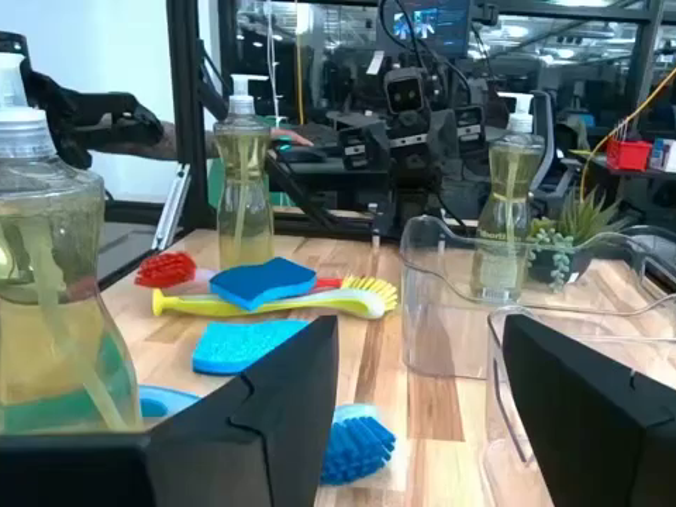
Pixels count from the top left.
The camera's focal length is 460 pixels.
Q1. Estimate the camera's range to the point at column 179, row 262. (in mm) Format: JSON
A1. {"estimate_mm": 525}

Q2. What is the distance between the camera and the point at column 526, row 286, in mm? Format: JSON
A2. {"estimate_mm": 598}

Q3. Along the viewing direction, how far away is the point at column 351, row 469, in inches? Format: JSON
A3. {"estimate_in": 11.5}

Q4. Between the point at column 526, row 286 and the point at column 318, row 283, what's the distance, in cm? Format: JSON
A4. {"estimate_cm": 28.2}

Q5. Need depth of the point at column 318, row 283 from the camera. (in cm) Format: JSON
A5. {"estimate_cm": 54.3}

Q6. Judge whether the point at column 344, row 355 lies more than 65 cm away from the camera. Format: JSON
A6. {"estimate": false}

